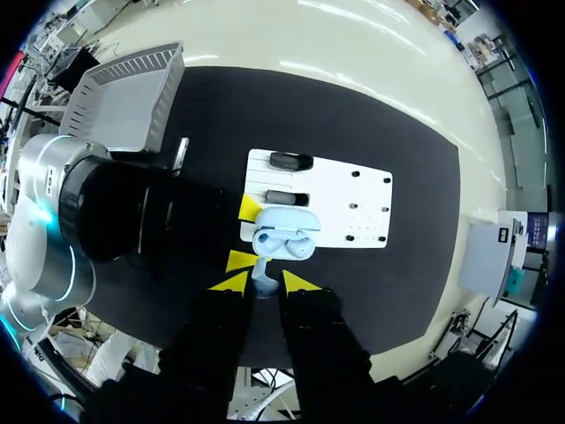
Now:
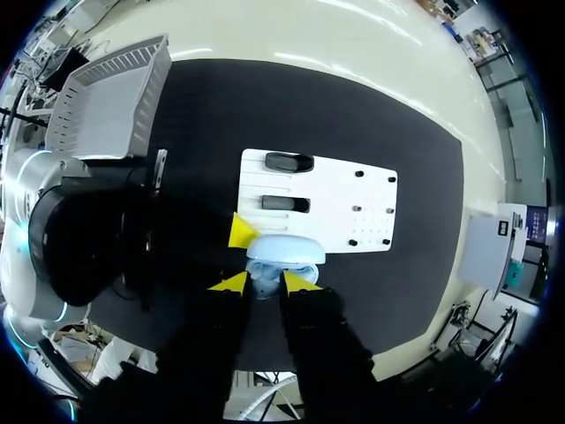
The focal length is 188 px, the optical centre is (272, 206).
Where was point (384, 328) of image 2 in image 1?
[382, 327]
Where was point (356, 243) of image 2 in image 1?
[353, 238]
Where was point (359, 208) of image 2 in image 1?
[356, 206]
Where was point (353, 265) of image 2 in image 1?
[351, 262]
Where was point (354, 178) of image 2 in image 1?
[351, 178]
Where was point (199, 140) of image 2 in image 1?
[209, 140]
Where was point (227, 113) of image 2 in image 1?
[236, 116]
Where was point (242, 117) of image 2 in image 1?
[249, 120]
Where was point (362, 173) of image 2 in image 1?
[358, 173]
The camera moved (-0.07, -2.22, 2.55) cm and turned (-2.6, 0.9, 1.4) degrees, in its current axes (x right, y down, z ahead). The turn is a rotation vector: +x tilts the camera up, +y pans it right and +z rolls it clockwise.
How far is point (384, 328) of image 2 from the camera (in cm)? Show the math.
Same point in image 1: (382, 327)
Lens distortion: too large to triangulate
Estimated depth ≈ 34.3 cm
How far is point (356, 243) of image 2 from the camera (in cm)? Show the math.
Same point in image 1: (353, 238)
Lens distortion: too large to triangulate
Estimated depth ≈ 29.6 cm
